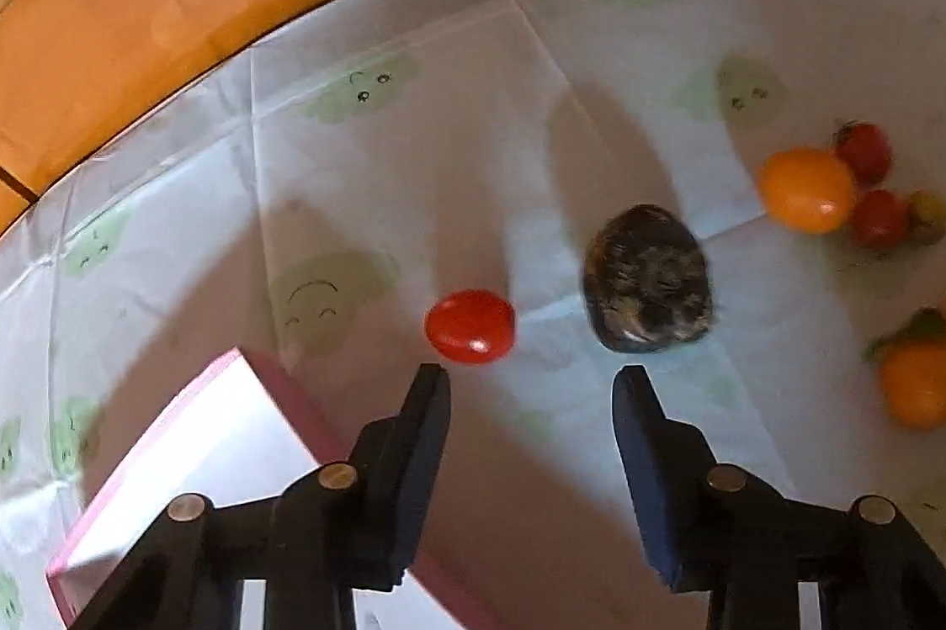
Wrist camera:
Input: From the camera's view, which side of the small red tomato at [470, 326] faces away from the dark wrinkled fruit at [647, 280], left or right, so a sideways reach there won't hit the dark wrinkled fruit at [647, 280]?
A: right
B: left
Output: B
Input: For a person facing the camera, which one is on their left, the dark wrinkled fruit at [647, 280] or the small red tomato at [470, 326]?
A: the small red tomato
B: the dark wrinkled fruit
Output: B
